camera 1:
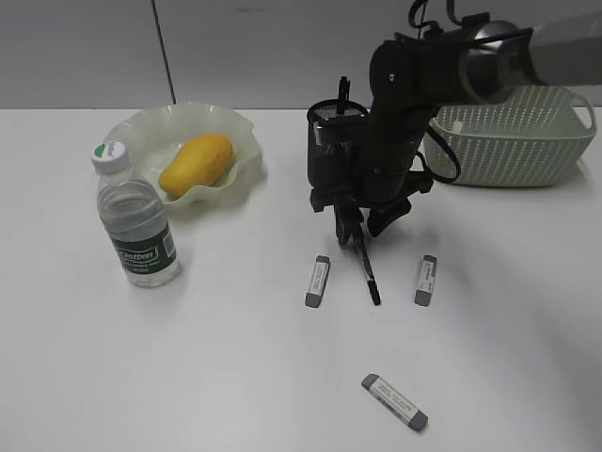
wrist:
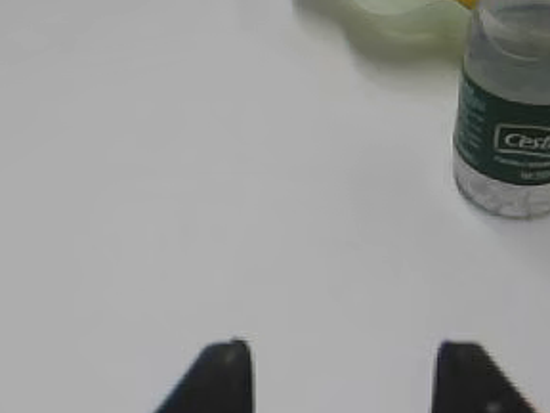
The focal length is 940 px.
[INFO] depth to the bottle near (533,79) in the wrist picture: 38.1 cm
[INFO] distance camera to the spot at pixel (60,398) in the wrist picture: 39.5 cm
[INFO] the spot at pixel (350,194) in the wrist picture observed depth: 46.0 cm
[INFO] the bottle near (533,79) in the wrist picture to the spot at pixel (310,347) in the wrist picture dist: 14.7 cm
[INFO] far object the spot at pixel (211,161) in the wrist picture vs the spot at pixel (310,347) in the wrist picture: the spot at pixel (211,161) in the wrist picture
